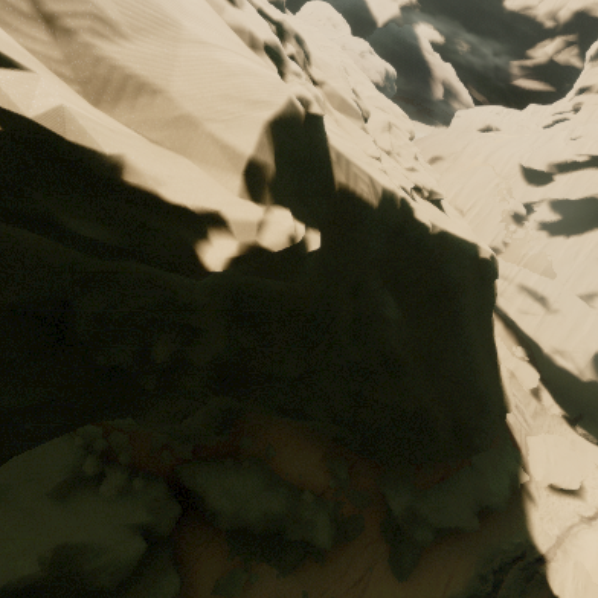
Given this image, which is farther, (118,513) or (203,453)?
(203,453)

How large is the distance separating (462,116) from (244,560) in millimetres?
53606

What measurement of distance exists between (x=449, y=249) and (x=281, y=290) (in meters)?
7.35

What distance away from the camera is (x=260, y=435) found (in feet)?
62.1

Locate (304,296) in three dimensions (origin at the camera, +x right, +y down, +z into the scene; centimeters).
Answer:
(14, -10, 1216)

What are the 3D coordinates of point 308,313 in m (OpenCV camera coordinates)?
(0.27, 0.33, 12.74)

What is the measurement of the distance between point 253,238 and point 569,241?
3519cm

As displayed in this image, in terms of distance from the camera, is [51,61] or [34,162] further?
[51,61]

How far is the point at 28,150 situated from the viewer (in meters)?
5.02

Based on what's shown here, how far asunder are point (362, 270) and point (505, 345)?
2404 centimetres

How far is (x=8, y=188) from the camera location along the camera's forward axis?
16.4 ft

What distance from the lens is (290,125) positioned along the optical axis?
349 inches

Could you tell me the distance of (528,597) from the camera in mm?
20769

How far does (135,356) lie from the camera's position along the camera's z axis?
8.41m

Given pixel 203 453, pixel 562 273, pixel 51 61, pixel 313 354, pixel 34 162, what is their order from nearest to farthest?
pixel 34 162 < pixel 51 61 < pixel 313 354 < pixel 203 453 < pixel 562 273

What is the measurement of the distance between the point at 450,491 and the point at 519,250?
21495 mm

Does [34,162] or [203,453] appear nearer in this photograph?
[34,162]

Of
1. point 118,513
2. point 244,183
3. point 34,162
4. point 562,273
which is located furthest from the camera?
point 562,273

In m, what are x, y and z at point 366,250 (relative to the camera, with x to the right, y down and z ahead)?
(1.81, -1.32, 12.89)

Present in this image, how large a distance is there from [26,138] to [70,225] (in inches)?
37.4

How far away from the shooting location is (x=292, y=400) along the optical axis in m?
14.3

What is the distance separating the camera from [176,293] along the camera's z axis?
8.90 meters

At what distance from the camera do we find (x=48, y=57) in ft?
18.7
